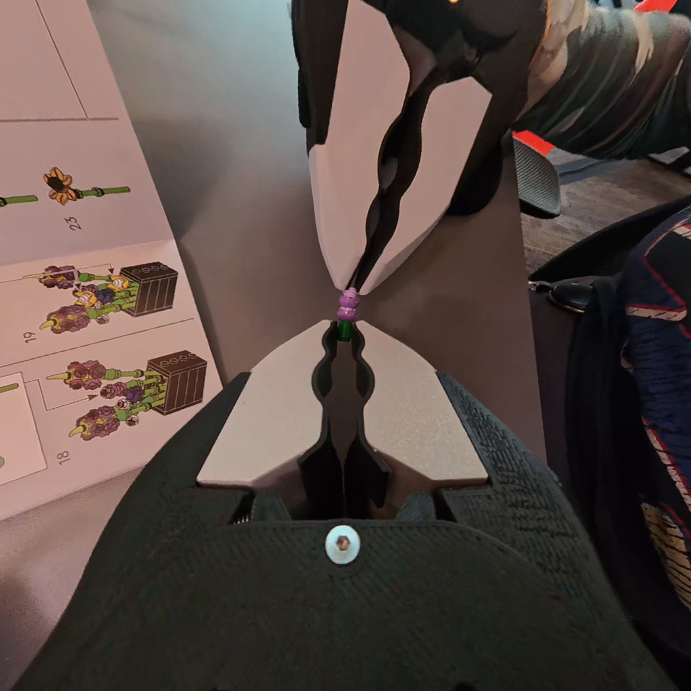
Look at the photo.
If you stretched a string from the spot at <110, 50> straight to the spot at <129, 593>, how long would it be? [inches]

The straight-line distance between the spot at <110, 50> and the spot at <129, 593> is 10.6 inches.

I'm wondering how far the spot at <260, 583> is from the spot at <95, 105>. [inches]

A string stretched from the spot at <95, 105> to the spot at <260, 583> would measure 6.6 inches.

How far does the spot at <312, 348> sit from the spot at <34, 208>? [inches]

Measured point to point, the spot at <34, 208> and the spot at <312, 348> are 5.1 inches apart.

